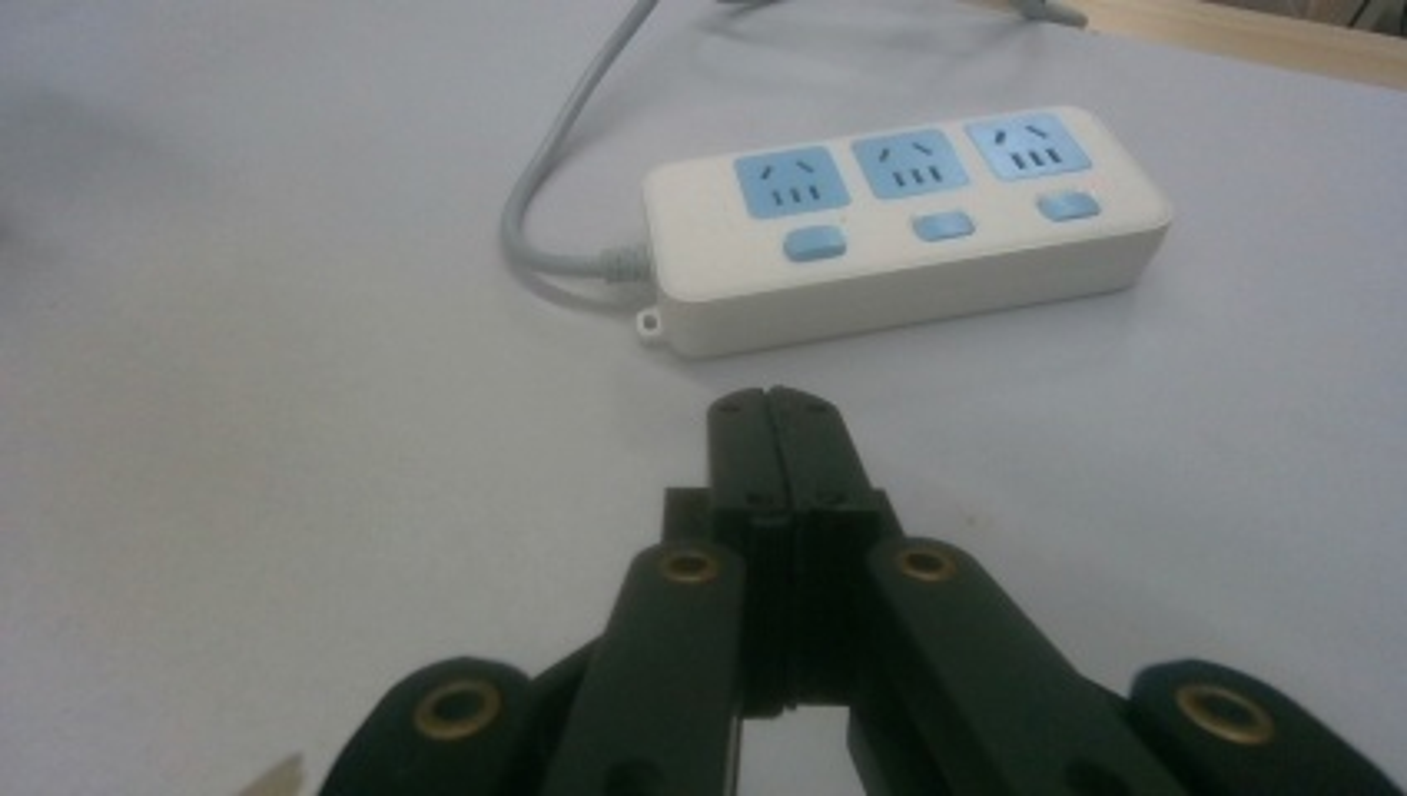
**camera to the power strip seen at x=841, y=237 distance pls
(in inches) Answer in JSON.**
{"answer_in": 8.9}

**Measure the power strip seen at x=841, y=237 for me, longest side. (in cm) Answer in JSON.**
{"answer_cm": 16.4}

